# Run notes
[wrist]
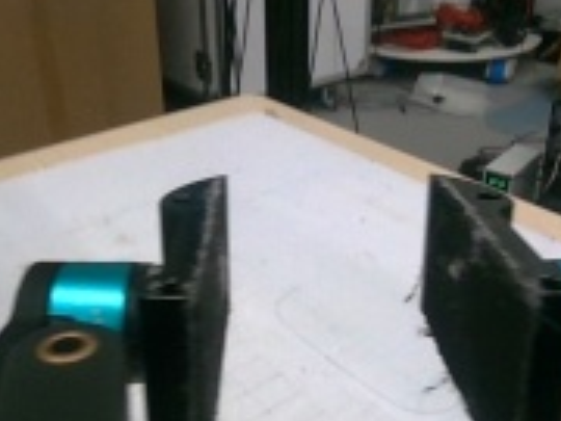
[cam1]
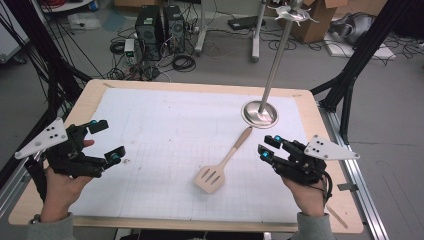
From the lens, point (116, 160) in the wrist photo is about 2.2 feet away.
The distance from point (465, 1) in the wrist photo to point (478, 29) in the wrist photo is 1.0 feet.
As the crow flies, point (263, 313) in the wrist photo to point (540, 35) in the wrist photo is 10.1 feet.
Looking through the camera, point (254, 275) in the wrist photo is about 1.6 feet away.
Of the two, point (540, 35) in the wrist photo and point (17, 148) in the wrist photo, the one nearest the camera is point (17, 148) in the wrist photo.
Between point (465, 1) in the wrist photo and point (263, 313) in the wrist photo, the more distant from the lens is point (465, 1) in the wrist photo.
